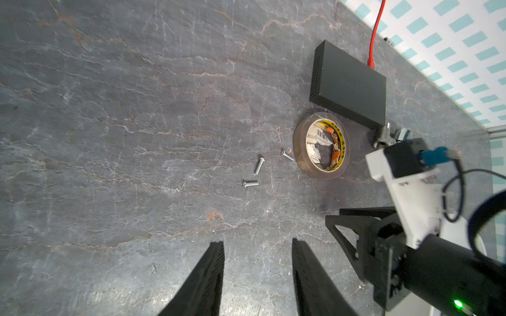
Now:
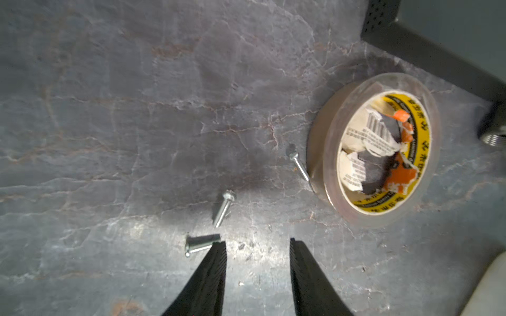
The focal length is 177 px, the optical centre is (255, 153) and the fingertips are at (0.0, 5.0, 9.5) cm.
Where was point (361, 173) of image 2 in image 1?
[318, 154]
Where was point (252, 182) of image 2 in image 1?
[270, 156]
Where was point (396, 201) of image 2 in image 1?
[336, 167]
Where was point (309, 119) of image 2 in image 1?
[292, 131]
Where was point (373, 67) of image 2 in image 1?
[316, 111]
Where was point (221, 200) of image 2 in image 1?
[259, 161]
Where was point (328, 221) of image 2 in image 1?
[307, 181]
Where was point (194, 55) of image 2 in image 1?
[248, 103]
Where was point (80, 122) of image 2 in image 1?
[207, 124]
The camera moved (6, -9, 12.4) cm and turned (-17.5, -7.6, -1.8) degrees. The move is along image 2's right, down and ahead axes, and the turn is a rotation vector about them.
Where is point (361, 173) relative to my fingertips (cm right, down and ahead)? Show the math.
Match in image 1: (318, 154)
Lens distortion: small
Without the rotation = (318, 154) rotated by (17.5, 7.6, 1.8) degrees = (351, 99)
Disparity in y = 99 - 173 = -74 px
Pixels from centre = 99 - 153 = -54 px
Depth = (focal length * move down - pixels from centre * move ahead) / disparity = (177 * (-9) - (-54) * 12.4) / (-74) = (-1593 - (-669.6)) / (-74) = -923.4 / (-74) = 12.5 cm
Right of the camera = (x - centre x) * depth / focal length = (361 - 255) * 12.5 / 177 = 7.5 cm
Down from the camera = (y - centre y) * depth / focal length = (173 - 153) * 12.5 / 177 = 1.4 cm
Offset = (right, down, depth) - fingertips = (7.5, 1.4, 12.5) - (0.0, 5.0, 9.5) = (7.5, -3.6, 3.0) cm
Is that point where the fingertips would close? no
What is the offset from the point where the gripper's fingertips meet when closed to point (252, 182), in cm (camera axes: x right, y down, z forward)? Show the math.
Match in image 1: (270, 156)
Lens distortion: small
Without the rotation = (270, 156) rotated by (17.5, 7.6, 1.8) degrees = (296, 101)
Disparity in y = 101 - 182 = -81 px
Pixels from centre = 101 - 153 = -52 px
Depth = (focal length * move down - pixels from centre * move ahead) / disparity = (177 * (-9) - (-52) * 12.4) / (-81) = (-1593 - (-644.8)) / (-81) = -948.2 / (-81) = 11.7 cm
Right of the camera ~ -0.1 cm
Down from the camera ~ 1.8 cm
Offset = (right, down, depth) - fingertips = (-0.1, 1.8, 11.7) - (0.0, 5.0, 9.5) = (-0.1, -3.2, 2.2) cm
Is that point where the fingertips would close? no
